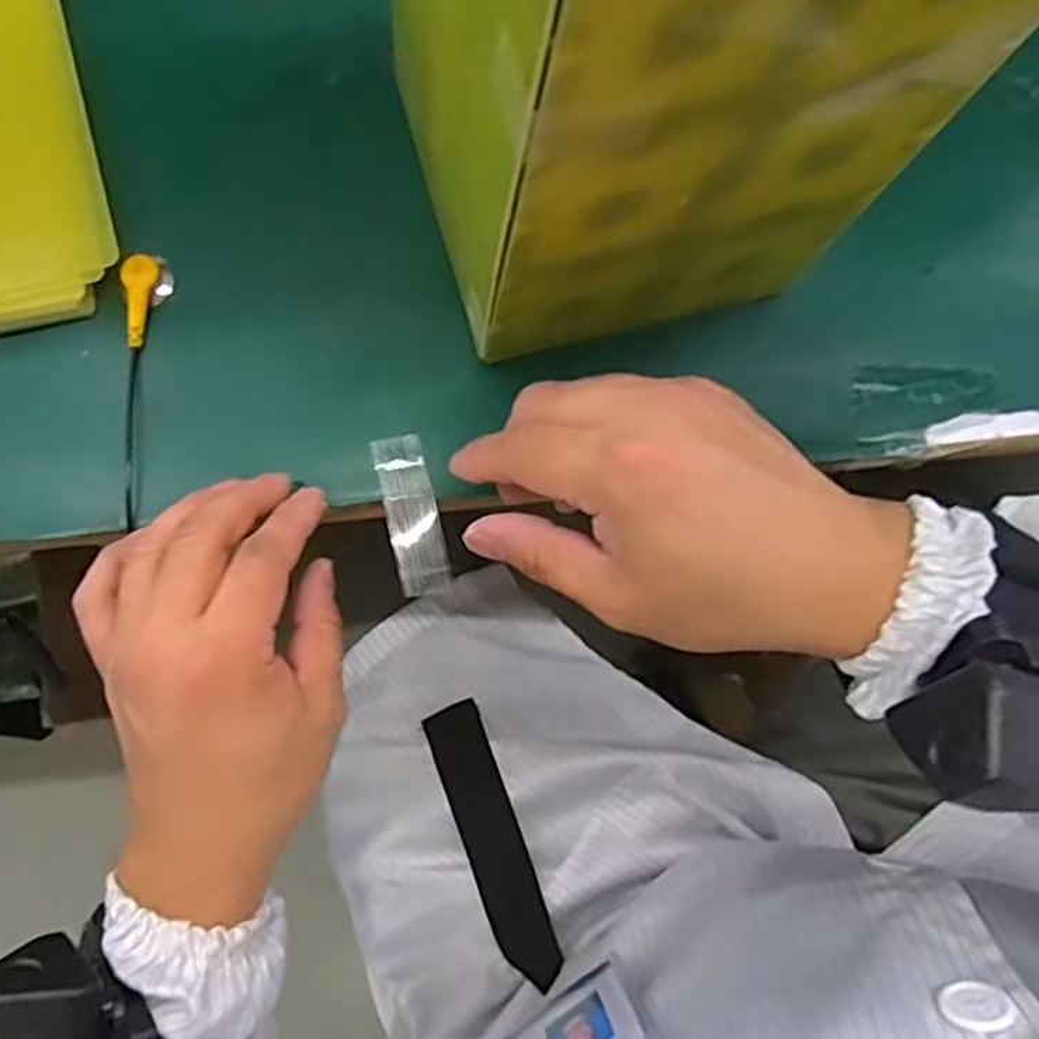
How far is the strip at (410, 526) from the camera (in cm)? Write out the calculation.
Opposite edges: (392, 436), (430, 592)
Real size ≈ 6.6 cm
Size in pixels = √((430 - 392)² + (592 - 436)²) = 161 px
Focal length ≈ 830 px
Distance from the camera = focal length · real size / size in pixels = 830 · 6.6 / 161 = 34.0 cm
